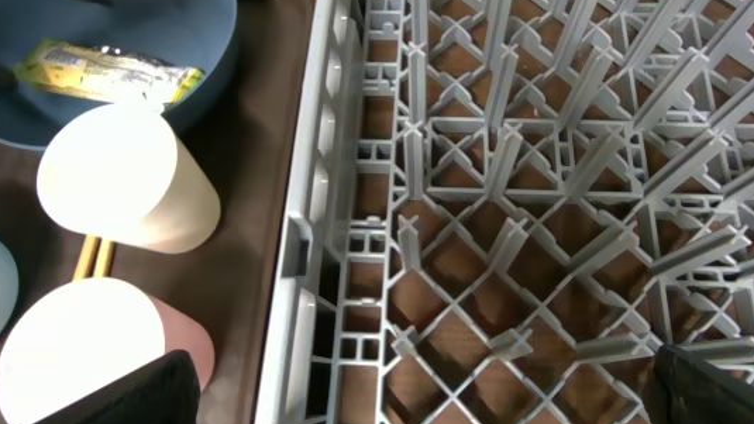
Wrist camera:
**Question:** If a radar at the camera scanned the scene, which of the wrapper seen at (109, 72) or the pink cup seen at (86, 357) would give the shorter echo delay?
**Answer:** the pink cup

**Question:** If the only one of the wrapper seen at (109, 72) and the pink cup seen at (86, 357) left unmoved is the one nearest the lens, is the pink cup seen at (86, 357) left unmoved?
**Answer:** yes

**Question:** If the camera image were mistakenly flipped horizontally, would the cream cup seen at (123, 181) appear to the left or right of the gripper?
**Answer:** right

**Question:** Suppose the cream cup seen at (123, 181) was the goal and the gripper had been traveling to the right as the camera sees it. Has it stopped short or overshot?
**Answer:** overshot

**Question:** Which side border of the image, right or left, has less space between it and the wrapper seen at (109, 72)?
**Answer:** left

